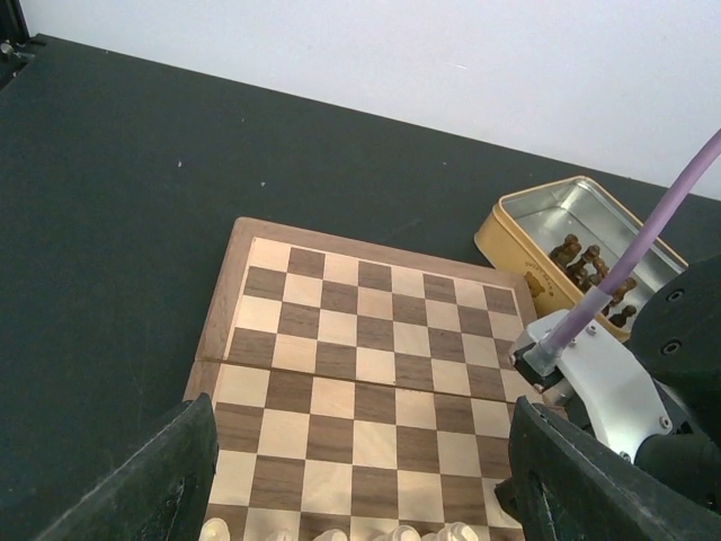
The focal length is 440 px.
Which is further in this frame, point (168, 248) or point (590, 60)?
point (590, 60)

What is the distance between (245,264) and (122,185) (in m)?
0.158

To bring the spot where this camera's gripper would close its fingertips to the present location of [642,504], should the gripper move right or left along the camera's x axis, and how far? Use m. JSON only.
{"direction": "right", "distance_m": 0.034}

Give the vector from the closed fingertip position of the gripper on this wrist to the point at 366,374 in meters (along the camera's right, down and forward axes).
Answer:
(0.003, 0.042, 0.232)

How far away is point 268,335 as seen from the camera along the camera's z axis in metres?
0.326

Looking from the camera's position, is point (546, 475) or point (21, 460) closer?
point (546, 475)

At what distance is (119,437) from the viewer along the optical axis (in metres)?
0.279

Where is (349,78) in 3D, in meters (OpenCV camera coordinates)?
(-0.017, -0.269, 0.606)

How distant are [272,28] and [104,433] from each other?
498mm

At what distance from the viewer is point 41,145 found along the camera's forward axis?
0.417 metres

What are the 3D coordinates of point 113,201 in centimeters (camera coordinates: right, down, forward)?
(-22.6, -6.6, 39.8)

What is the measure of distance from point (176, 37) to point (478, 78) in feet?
1.323

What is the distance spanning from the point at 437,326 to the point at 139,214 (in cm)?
28.3

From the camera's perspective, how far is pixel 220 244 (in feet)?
1.306

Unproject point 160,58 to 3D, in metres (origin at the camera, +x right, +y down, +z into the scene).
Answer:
(-0.266, -0.285, 0.576)

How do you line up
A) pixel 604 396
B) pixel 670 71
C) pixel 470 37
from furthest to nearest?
pixel 670 71 → pixel 470 37 → pixel 604 396

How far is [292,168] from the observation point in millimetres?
493

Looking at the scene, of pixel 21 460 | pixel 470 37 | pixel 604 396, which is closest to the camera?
pixel 604 396

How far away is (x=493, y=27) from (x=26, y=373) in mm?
609

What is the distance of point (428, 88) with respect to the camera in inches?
24.39

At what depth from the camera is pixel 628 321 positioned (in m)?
0.472

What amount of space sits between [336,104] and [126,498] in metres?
0.635

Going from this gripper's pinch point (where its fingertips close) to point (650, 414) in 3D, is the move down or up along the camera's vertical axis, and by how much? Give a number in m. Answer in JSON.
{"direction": "down", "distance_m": 0.035}

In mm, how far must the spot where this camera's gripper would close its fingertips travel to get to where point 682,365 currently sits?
99

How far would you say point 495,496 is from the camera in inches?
11.65

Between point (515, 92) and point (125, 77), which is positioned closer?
point (125, 77)

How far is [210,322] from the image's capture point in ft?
1.049
